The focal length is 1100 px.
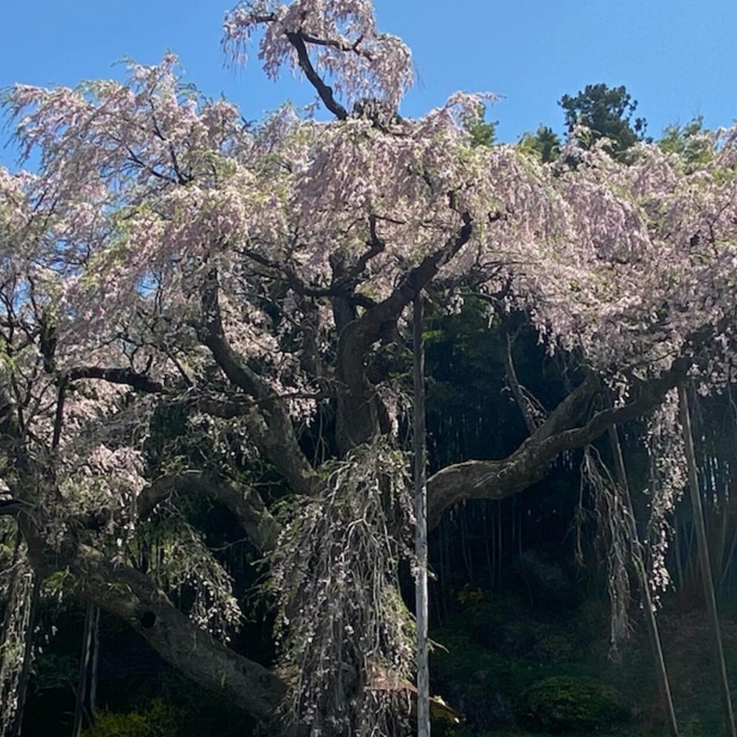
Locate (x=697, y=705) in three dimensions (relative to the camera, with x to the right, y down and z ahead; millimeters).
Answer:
(7538, 7713, 24551)

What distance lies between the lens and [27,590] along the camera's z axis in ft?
67.0

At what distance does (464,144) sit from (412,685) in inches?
278

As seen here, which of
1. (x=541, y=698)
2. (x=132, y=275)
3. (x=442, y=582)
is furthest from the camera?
(x=442, y=582)

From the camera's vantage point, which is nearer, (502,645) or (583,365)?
(583,365)

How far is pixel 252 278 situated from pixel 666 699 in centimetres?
854

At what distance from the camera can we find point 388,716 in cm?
1353

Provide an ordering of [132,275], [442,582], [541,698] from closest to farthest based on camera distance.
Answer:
[132,275]
[541,698]
[442,582]

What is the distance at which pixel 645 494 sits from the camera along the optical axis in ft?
83.8

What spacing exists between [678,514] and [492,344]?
6714 millimetres

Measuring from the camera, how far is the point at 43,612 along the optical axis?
96.3 feet

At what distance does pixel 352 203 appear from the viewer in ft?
44.1

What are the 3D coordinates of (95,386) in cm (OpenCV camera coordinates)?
(-423, 28, 1706)

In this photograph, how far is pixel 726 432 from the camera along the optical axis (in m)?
27.1

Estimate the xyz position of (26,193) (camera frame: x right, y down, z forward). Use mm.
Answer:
(-4772, -2423, 15567)

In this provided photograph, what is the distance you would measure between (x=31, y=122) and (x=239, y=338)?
454 centimetres

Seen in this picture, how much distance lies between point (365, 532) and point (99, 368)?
496 centimetres

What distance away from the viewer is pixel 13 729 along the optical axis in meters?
19.5

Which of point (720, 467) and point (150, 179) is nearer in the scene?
point (150, 179)

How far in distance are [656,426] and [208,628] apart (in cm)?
786

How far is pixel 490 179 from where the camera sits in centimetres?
1323

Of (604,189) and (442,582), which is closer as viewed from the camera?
(604,189)

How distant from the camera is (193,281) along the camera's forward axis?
13.6 metres
